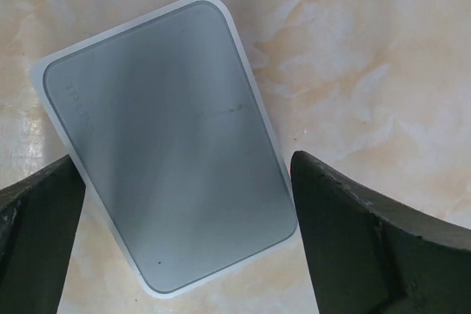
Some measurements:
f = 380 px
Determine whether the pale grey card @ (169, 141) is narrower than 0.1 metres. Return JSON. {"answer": true}
